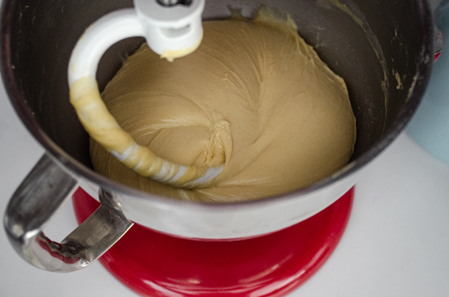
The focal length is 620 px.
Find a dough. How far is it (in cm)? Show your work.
Pixel: (233, 113)
Opposite edges: (112, 115), (352, 111)
Size in the image = √((352 - 112)² + (115 - 111)²) = 240 px
Actual size ≈ 15.5 cm
Distance = focal length · actual size / size in the image = 620 · 15.5 / 240 = 40.0 cm
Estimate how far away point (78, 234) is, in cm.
32.9
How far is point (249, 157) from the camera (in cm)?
38.4
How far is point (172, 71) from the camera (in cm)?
41.0
